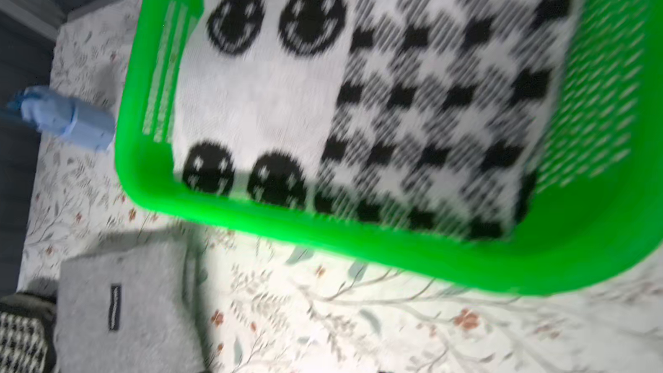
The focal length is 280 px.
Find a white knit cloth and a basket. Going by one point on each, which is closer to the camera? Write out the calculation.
White knit cloth: pixel (366, 100), depth ~ 22.7 cm
Basket: pixel (620, 164), depth ~ 13.2 cm
Depths: 13.2 < 22.7
Closer to the camera: basket
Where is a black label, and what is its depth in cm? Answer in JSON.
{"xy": [115, 287], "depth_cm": 34.7}
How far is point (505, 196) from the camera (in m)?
0.18
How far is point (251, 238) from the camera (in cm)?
32.1
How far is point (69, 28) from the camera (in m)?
0.53
